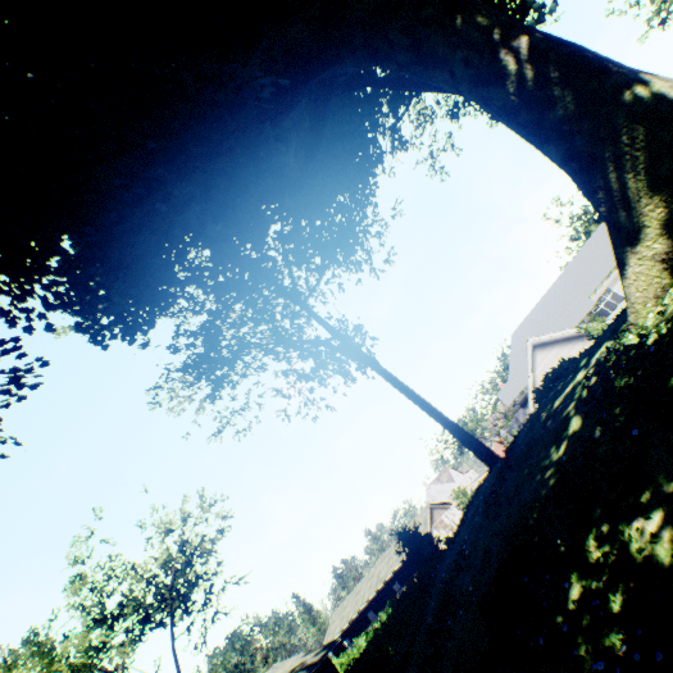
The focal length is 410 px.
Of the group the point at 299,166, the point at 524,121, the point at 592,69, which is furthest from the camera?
the point at 299,166

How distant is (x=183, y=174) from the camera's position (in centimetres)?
776

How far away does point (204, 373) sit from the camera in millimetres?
23223

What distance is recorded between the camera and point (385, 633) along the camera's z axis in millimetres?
20982

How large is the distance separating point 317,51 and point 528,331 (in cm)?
4179

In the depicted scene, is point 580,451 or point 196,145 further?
point 196,145

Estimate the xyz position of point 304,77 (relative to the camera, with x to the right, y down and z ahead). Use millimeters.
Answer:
(-868, -6991, 11323)

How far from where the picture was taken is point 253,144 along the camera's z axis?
8416 mm

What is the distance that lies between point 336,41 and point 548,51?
5.47 m

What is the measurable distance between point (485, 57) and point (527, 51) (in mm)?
830

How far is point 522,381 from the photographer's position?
114 ft

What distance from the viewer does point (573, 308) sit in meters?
34.3

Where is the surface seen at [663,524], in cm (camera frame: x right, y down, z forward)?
(364, 211, 440)

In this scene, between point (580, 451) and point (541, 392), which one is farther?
point (541, 392)

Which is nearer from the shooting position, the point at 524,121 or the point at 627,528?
the point at 627,528

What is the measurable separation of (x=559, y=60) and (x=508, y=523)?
9.10 metres

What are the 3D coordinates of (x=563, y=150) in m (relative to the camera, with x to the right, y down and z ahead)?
(4.33, -3.53, 7.78)

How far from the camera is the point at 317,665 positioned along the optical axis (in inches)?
1037

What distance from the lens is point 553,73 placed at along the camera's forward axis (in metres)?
7.56

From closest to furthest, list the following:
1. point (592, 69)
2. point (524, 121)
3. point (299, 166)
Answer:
point (592, 69) < point (524, 121) < point (299, 166)

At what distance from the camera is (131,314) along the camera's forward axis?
16.5m

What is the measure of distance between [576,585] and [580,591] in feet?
0.44

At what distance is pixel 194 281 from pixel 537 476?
13113 millimetres
